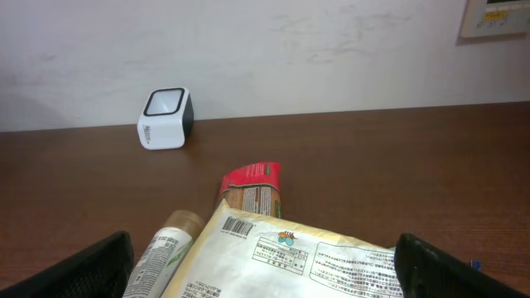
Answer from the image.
1. In image terms, is the barcode at (236, 226) left of the end effector?
(A) Yes (B) No
A
2. Does the TCP fall short of the barcode at (236, 226) after 1.8 in along its heading?
(A) Yes (B) No
A
